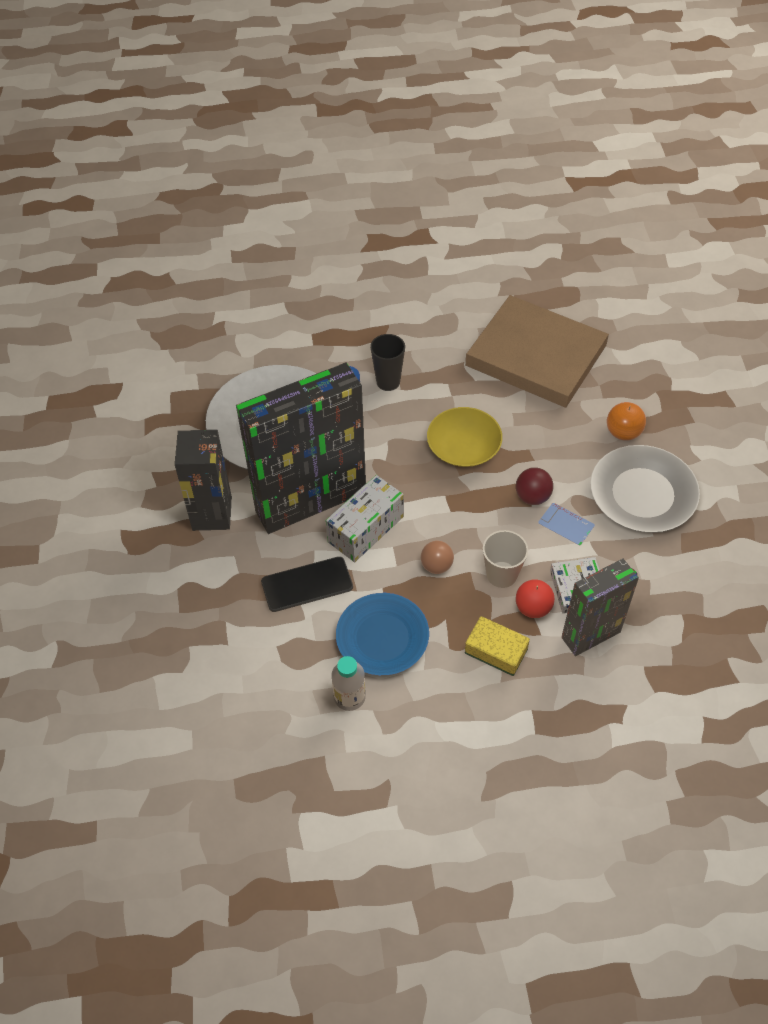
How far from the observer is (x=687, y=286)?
231.4 centimetres

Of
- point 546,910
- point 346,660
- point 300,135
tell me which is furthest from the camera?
point 300,135

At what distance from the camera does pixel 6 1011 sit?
1529 millimetres

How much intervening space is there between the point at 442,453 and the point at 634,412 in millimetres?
356

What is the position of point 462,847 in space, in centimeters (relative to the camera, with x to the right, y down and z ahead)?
(11.6, 49.4, 165.1)

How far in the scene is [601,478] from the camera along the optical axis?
6.620 ft

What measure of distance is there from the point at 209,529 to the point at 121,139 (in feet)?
3.75

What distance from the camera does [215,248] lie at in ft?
7.86

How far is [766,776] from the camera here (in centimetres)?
170.8

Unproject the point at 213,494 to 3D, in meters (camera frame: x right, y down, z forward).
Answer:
(-0.288, -0.030, 1.891)

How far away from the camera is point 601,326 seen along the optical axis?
2.25 m

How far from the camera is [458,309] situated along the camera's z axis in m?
2.28

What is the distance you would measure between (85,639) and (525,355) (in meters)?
0.97

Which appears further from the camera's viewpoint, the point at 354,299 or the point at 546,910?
the point at 354,299

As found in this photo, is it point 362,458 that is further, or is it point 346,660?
point 362,458

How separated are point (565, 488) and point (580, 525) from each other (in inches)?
3.29

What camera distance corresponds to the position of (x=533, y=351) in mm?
2168

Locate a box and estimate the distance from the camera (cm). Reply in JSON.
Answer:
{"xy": [365, 518], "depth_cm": 190.5}
